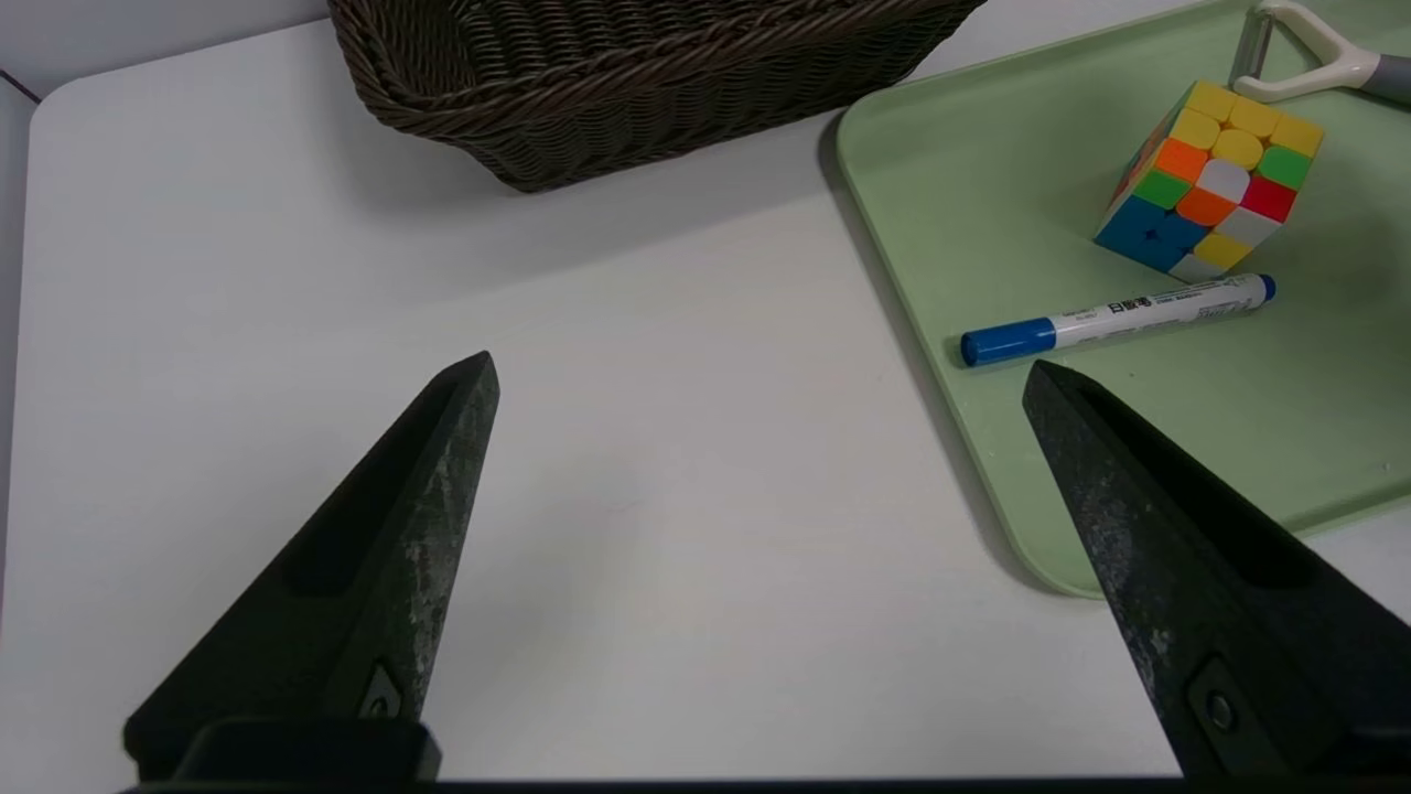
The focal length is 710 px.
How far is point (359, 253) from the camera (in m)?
0.366
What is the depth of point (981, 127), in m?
0.374
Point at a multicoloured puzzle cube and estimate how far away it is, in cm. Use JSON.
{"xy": [1217, 169], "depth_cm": 29.3}
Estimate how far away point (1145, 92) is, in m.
0.377
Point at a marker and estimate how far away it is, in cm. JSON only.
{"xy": [1231, 296], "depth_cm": 31.6}
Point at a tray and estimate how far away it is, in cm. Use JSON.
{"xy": [987, 150], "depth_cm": 36.9}
